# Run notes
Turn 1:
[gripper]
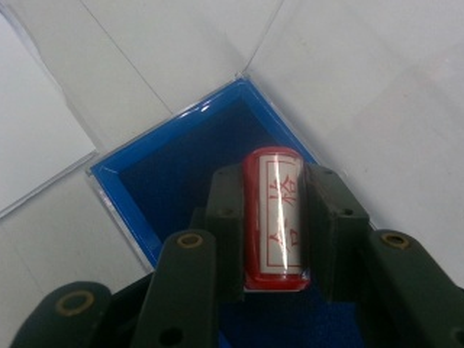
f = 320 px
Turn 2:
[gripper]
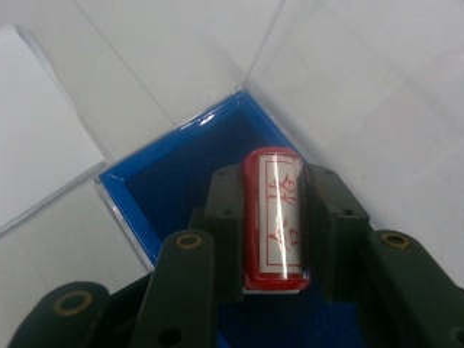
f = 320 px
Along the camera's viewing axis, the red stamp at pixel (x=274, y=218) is 0.09 meters out.
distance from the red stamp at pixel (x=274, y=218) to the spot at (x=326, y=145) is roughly 0.09 meters
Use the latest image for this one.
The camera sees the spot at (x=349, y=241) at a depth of 0.07 meters.
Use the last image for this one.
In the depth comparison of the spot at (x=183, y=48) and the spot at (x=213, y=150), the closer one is the spot at (x=213, y=150).
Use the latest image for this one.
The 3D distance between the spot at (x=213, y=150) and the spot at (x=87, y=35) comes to 0.12 meters.
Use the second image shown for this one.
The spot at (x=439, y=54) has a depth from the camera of 0.19 meters.
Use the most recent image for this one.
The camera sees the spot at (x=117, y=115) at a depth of 0.17 meters.
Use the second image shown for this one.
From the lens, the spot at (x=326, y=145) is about 0.17 meters away.
